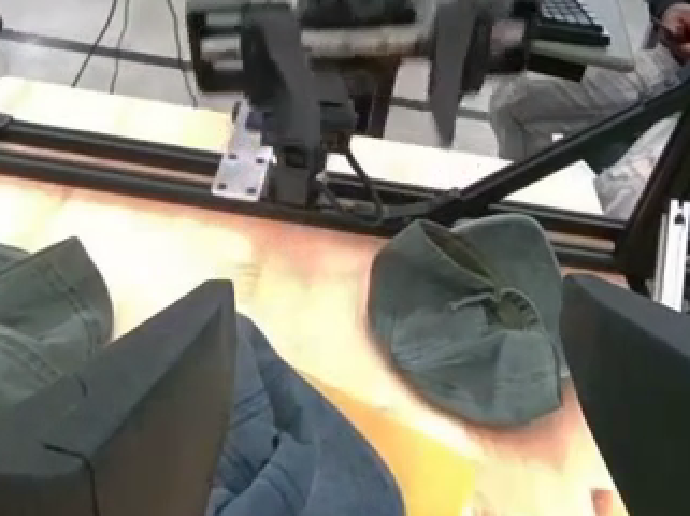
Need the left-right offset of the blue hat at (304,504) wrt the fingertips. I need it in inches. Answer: 0.9 inches left, approximately.
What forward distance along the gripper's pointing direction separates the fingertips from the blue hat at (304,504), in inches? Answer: The blue hat at (304,504): 8.7 inches.
